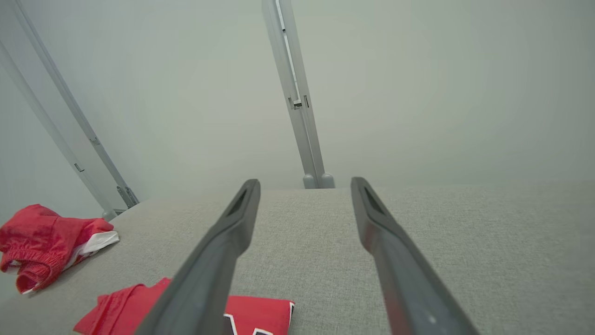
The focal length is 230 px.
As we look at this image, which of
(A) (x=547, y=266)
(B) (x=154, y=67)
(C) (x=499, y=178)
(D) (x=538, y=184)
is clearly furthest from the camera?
(B) (x=154, y=67)

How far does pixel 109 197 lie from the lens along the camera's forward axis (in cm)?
112.3

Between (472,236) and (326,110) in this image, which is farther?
(326,110)

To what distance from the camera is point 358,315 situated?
8.85 inches

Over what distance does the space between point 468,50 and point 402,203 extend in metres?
0.404

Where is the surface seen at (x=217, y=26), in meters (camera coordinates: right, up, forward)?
(-0.231, 0.403, 0.652)

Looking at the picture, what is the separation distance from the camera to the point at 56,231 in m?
0.387

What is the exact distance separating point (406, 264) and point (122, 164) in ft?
4.546

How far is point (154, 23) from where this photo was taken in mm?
708

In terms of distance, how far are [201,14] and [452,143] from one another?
2.576 ft

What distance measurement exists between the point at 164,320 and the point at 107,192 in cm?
141.5

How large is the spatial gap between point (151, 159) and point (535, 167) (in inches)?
53.06

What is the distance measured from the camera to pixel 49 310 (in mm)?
330

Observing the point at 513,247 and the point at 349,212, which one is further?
the point at 349,212

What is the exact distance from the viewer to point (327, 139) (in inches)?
28.08

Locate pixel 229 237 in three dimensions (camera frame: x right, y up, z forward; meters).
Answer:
(-0.024, -0.025, 0.080)

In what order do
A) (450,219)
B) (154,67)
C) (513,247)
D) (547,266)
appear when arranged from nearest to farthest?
(547,266) < (513,247) < (450,219) < (154,67)

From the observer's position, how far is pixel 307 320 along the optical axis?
9.12 inches

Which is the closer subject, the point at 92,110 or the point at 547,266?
the point at 547,266

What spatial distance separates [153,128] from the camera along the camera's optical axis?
92.8cm

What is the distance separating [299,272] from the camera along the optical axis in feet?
0.938

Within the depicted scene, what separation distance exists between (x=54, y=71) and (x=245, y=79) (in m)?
0.916

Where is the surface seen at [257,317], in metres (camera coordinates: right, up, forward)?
(-0.039, -0.145, 0.218)
